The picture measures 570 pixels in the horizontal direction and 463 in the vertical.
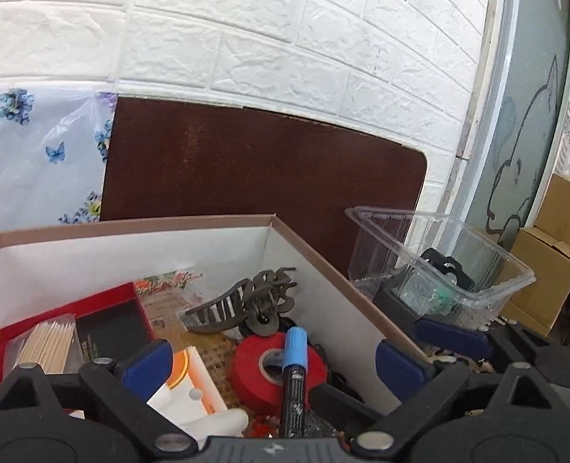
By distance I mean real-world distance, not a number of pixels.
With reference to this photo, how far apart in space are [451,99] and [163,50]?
55.6 cm

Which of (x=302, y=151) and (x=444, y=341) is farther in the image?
(x=302, y=151)

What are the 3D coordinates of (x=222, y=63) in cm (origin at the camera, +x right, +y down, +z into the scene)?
(-6.4, -17.9, 32.9)

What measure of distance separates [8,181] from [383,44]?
0.50m

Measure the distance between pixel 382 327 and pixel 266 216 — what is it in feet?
0.59

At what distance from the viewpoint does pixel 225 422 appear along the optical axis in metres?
0.18

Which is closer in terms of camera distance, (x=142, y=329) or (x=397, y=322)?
(x=142, y=329)

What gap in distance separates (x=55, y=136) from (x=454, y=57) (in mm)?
667

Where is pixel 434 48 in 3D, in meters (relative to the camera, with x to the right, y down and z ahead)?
(0.266, -0.331, 0.509)

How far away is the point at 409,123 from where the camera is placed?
1.804 feet

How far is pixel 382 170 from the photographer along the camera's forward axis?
1.571ft

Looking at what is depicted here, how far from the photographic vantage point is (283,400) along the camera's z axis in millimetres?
206

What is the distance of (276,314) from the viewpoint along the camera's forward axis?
0.931 feet

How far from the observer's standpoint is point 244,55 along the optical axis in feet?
1.11

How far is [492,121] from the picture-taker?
659 mm

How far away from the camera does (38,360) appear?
19.2 centimetres

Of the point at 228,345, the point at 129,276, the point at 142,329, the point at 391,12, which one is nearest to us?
the point at 142,329

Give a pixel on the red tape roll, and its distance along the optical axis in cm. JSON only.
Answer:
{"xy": [253, 374], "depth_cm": 23.1}
